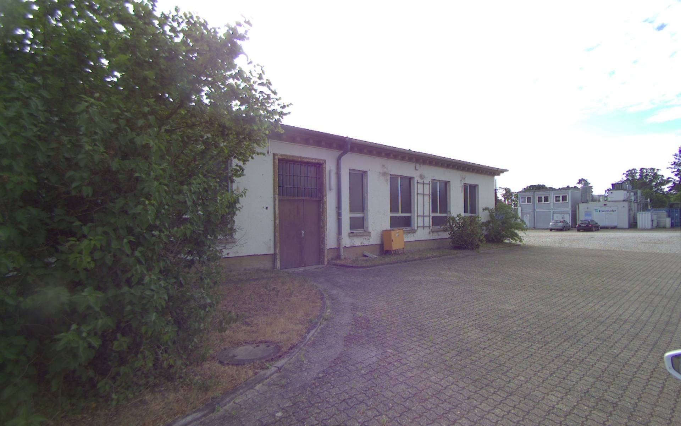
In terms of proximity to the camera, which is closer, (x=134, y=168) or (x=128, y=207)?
(x=134, y=168)

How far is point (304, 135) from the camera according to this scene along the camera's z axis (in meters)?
10.9

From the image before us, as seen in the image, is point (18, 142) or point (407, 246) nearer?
point (18, 142)

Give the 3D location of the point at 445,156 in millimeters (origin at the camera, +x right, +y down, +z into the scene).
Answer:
(4691, -2592, 15987)

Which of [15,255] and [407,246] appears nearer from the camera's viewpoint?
[15,255]

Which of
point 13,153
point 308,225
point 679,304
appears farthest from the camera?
point 308,225

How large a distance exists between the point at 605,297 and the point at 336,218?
25.2 ft

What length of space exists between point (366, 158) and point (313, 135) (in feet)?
9.55

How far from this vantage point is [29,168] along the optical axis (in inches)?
104

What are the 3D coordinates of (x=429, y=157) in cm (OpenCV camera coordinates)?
(385, -247, 1549)

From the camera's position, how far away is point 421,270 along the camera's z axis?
1013cm

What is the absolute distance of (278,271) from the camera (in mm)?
9874

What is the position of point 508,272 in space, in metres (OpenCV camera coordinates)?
(4.67, 1.54, 9.85)

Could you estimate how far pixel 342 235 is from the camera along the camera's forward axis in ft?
40.6

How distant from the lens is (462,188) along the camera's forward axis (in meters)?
18.7

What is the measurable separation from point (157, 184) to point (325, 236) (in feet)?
28.9

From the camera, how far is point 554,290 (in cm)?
755

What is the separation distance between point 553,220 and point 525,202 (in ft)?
32.1

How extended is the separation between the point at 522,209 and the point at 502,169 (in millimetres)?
40966

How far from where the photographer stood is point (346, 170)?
12612 mm

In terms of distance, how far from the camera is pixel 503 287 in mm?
7865

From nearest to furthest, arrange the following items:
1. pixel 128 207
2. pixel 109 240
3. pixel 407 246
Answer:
pixel 109 240, pixel 128 207, pixel 407 246

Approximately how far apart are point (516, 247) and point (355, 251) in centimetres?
839
